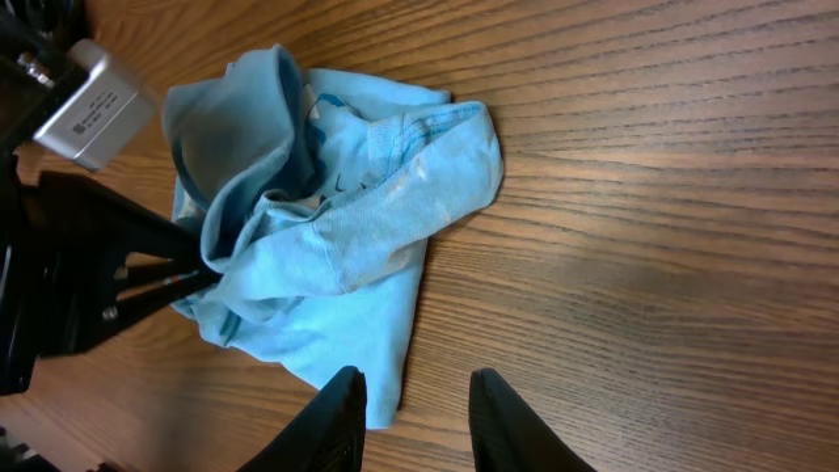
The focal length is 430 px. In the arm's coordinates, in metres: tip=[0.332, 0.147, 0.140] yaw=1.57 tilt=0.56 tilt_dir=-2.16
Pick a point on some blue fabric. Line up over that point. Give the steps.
Blue fabric: pixel (333, 161)
Where the gripper would land: (547, 269)
Offset right in the picture ~ -0.129 m
Offset up in the picture ~ 0.058 m
Picture right, in the arm's axes = (cos(yaw), sin(yaw)) = (cos(1.57), sin(1.57)) = (0.001, 1.000)
Picture up, in the arm's axes = (-sin(yaw), cos(yaw)) = (-1.000, 0.001)
Move = offset right * picture right + offset up * picture up = -0.129 * (0.001, 1.000) + 0.058 * (-1.000, 0.001) = (-0.058, -0.129) m
Target = tip + move = (0.332, 0.147) + (-0.058, -0.129) = (0.274, 0.018) m
Length of the move = sqrt((-0.058)**2 + (-0.129)**2) = 0.141 m
Lined up before moving (within 0.02 m)? 0.141 >= 0.02, so no
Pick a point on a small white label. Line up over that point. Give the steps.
Small white label: pixel (92, 118)
Where the gripper would land: (547, 269)
Offset right in the picture ~ -0.148 m
Offset up in the picture ~ 0.070 m
Picture right, in the arm's axes = (cos(yaw), sin(yaw)) = (cos(1.57), sin(1.57)) = (0.001, 1.000)
Picture up, in the arm's axes = (-sin(yaw), cos(yaw)) = (-1.000, 0.001)
Move = offset right * picture right + offset up * picture up = -0.148 * (0.001, 1.000) + 0.070 * (-1.000, 0.001) = (-0.070, -0.148) m
Target = tip + move = (0.332, 0.147) + (-0.070, -0.148) = (0.262, -0.001) m
Length of the move = sqrt((-0.070)**2 + (-0.148)**2) = 0.164 m
Lined up before moving (within 0.02 m)? 0.164 >= 0.02, so no
